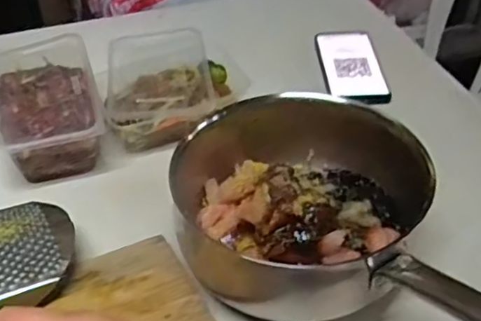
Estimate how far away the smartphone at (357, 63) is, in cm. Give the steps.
Edge pixels: (316, 35), (391, 100)
True size across the view ≈ 12.6 cm
Apparent size = √((391 − 316)² + (100 − 35)²) = 99 px
Focal length ≈ 560 px
Distance from the camera = focal length × true size ÷ apparent size = 560 × 12.6 ÷ 99 = 71.3 cm
